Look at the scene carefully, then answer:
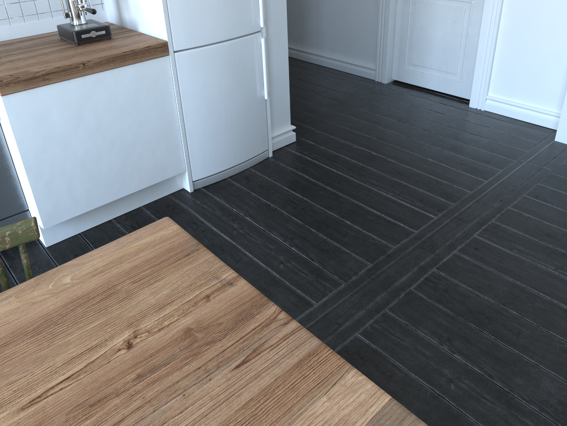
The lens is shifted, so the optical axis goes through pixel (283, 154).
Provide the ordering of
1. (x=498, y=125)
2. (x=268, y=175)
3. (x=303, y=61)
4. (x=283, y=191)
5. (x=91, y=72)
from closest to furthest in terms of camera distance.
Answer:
(x=91, y=72) → (x=283, y=191) → (x=268, y=175) → (x=498, y=125) → (x=303, y=61)

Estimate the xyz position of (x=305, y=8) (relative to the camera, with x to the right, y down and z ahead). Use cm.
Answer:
(21, -143, 479)

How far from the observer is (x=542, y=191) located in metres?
2.68

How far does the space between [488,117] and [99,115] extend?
2705 millimetres

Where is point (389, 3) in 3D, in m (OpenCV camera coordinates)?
(0.87, -1.24, 4.01)

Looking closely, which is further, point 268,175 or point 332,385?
point 268,175

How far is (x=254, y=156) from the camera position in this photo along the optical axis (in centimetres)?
304

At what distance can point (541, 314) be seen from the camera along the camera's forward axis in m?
1.90

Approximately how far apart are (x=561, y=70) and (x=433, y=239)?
172cm

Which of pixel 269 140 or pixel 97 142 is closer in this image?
pixel 97 142

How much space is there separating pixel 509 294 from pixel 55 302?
1.73 metres

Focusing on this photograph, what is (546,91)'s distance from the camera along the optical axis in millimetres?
3333

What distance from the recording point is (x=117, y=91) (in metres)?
2.32

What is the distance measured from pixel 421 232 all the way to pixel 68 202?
1711 millimetres

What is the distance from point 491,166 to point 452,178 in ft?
1.00

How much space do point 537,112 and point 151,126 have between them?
2631mm

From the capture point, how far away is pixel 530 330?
183 cm

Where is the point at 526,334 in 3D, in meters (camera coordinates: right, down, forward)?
(0.91, 0.67, 1.82)

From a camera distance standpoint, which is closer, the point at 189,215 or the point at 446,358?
the point at 446,358

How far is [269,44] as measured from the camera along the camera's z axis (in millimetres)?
2945

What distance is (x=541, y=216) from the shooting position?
2478 millimetres

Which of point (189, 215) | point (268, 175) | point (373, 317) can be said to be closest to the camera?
point (373, 317)

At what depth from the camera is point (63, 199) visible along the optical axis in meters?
2.31
